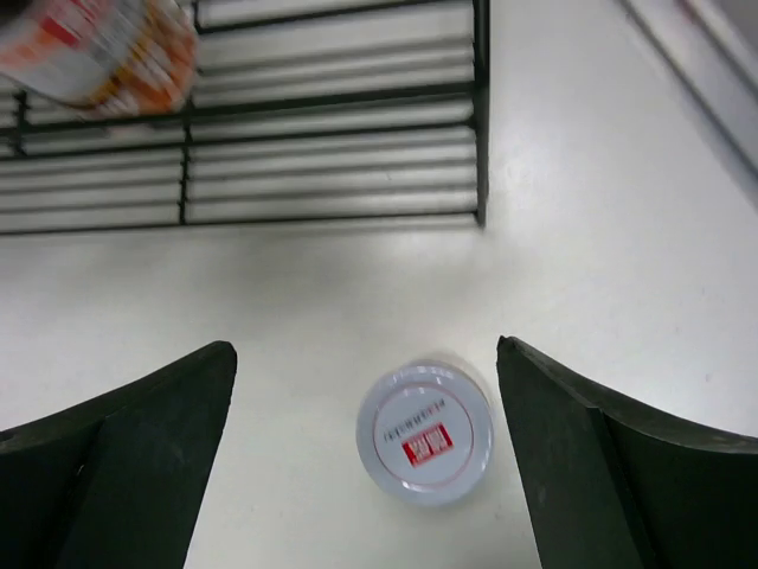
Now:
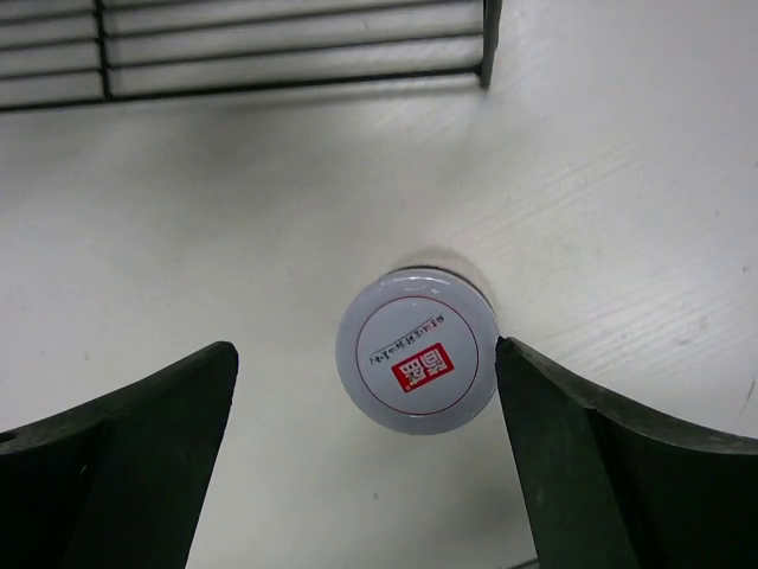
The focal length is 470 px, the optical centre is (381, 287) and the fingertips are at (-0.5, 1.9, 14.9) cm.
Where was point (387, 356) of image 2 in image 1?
[398, 434]
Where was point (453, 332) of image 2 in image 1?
[452, 416]
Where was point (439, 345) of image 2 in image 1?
[442, 426]
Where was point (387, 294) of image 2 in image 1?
[400, 382]
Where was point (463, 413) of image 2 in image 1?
[461, 485]
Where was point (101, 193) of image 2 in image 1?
[163, 297]
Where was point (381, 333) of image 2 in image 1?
[394, 414]
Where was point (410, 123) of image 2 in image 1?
[421, 251]
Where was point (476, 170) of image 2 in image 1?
[475, 289]
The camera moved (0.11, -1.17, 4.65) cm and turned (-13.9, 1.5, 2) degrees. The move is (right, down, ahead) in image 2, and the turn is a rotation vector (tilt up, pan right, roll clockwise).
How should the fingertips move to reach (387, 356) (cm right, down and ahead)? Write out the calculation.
Same point in image 1: (398, 434)
Lens distortion: small
Corrected for the turn = (398, 434) rotated by (13.9, -1.5, -2) degrees = (388, 315)
Shift in y = 315 - 356 = -41 px
Pixels from centre = 315 - 287 = 28 px
Depth = (focal length · move down - pixels from centre · move ahead) / shift = (470 · (-1.17) - 28 · 4.65) / (-41) = (-549.9 - 130.2) / (-41) = -680.1 / (-41) = 16.6 cm
Right of the camera = (x - centre x) · depth / focal length = (387 - 381) · 16.6 / 470 = 0.2 cm
Down from the camera = (y - centre y) · depth / focal length = (356 - 287) · 16.6 / 470 = 2.4 cm
Offset = (right, down, depth) - fingertips = (0.2, 2.4, 16.6) - (-0.5, 1.9, 14.9) = (0.7, 0.5, 1.7) cm
If I closed now, would that point be between the fingertips? maybe
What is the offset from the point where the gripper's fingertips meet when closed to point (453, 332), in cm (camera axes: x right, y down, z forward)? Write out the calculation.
Same point in image 1: (452, 416)
Lens distortion: small
Corrected for the turn = (452, 416) rotated by (13.9, -1.5, -2) degrees = (440, 296)
Shift in y = 296 - 332 = -36 px
Pixels from centre = 296 - 287 = 9 px
Depth = (focal length · move down - pixels from centre · move ahead) / shift = (470 · (-1.17) - 9 · 4.65) / (-36) = (-549.9 - 41.85) / (-36) = -591.75 / (-36) = 16.4 cm
Right of the camera = (x - centre x) · depth / focal length = (453 - 381) · 16.4 / 470 = 2.5 cm
Down from the camera = (y - centre y) · depth / focal length = (332 - 287) · 16.4 / 470 = 1.6 cm
Offset = (right, down, depth) - fingertips = (2.5, 1.6, 16.4) - (-0.5, 1.9, 14.9) = (3.0, -0.3, 1.5) cm
If I closed now, would that point be between the fingertips? maybe
